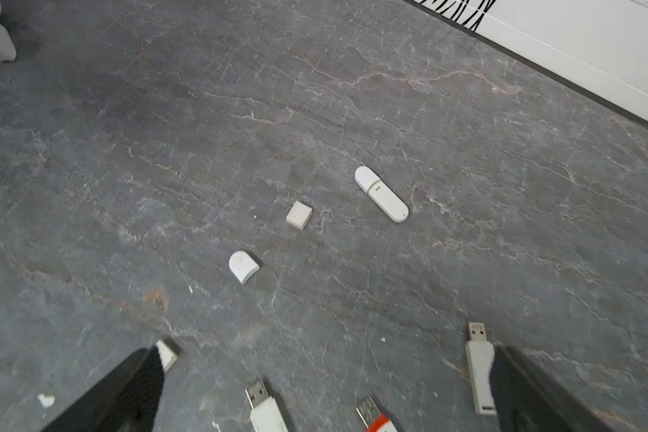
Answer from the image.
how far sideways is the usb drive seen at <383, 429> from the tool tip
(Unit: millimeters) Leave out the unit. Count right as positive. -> 35
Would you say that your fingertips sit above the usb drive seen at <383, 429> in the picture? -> yes
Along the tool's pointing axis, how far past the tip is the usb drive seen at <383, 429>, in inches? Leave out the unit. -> 2.6
